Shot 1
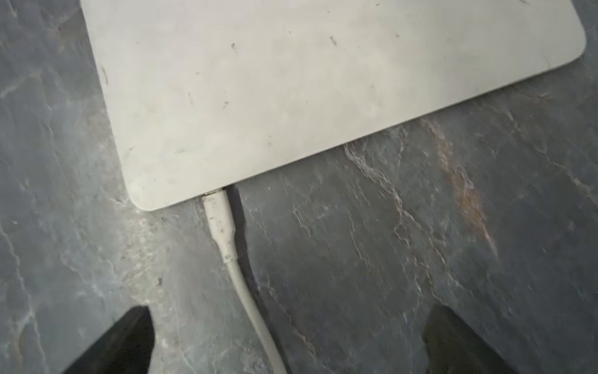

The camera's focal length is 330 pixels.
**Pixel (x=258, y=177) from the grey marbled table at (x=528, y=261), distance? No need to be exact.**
5 inches.

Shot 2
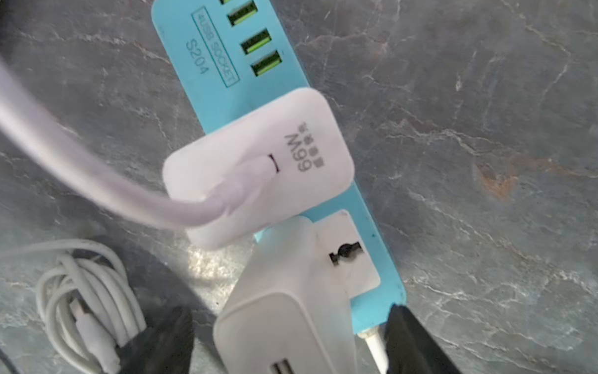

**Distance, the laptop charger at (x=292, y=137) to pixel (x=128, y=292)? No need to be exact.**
6 inches.

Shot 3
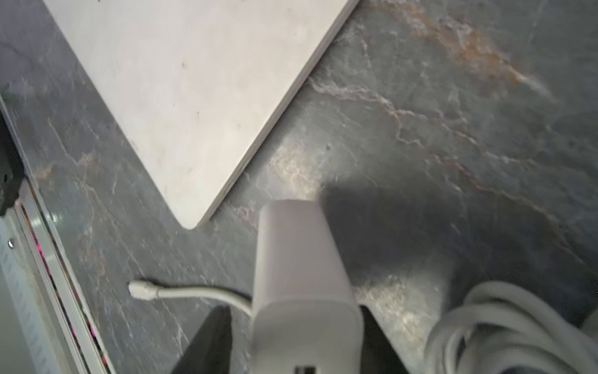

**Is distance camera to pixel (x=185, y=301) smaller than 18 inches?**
Yep.

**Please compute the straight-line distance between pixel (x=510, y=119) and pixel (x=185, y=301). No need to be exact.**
7 inches.

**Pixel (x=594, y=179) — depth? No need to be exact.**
4 inches.

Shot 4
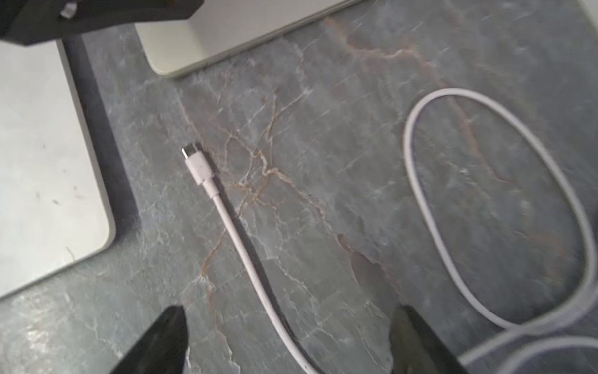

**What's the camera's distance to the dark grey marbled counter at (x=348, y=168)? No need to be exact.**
8 inches.

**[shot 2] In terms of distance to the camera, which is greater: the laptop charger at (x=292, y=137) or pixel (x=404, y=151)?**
Pixel (x=404, y=151).

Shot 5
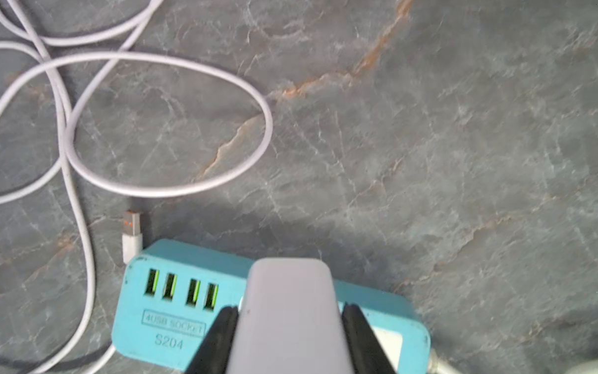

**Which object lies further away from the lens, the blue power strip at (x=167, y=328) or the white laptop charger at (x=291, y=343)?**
The blue power strip.

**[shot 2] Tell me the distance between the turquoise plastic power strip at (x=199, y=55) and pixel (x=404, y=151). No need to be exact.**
4 inches.

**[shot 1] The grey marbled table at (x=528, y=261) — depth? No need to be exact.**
6 inches.

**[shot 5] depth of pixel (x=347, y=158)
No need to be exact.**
8 inches.

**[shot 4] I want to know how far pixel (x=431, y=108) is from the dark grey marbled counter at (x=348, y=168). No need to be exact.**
3 inches.

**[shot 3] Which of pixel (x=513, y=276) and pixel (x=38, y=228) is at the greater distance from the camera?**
Pixel (x=38, y=228).

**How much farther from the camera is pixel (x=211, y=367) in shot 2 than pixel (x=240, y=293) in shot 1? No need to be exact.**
2 inches.

